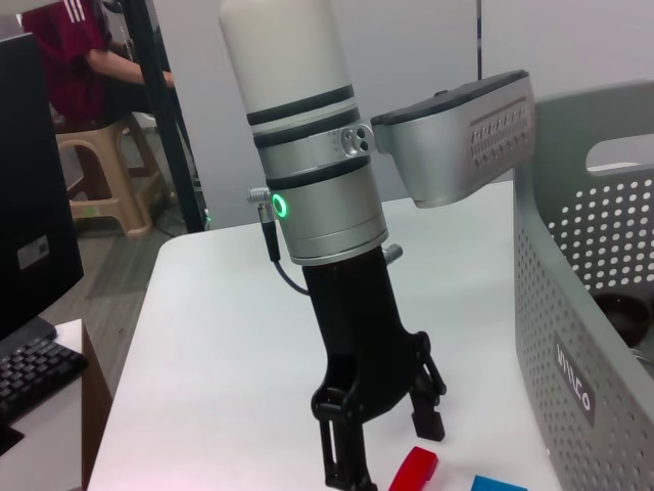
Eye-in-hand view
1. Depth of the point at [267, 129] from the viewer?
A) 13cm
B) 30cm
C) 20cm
B
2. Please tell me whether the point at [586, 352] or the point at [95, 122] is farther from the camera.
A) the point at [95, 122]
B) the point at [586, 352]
A
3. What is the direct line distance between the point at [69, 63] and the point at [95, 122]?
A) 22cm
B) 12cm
A
